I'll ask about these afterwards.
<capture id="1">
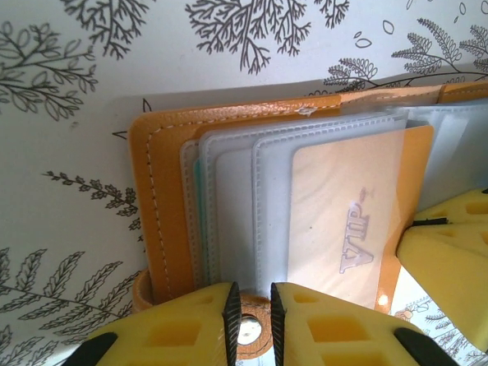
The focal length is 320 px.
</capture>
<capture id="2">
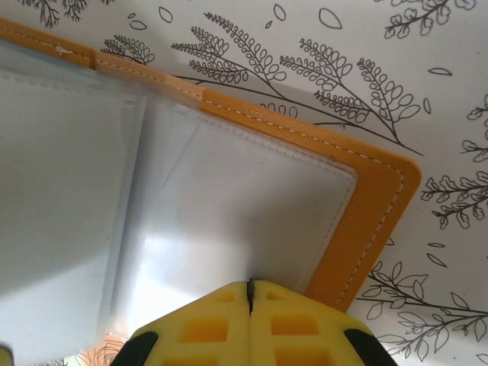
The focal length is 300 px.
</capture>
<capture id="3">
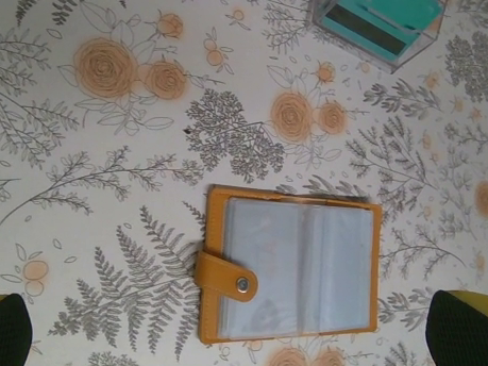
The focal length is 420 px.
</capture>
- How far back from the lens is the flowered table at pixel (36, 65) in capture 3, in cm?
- 23.7 cm.
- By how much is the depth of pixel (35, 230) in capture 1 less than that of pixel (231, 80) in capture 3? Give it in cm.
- 23.2 cm.
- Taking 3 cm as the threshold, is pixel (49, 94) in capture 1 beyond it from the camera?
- Yes.
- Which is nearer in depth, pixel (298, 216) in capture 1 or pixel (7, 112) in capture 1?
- Pixel (7, 112) in capture 1.
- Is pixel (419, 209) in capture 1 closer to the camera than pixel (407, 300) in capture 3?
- Yes.
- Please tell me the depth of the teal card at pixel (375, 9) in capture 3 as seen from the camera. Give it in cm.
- 33.4 cm.
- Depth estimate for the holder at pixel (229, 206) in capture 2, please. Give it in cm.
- 8.9 cm.
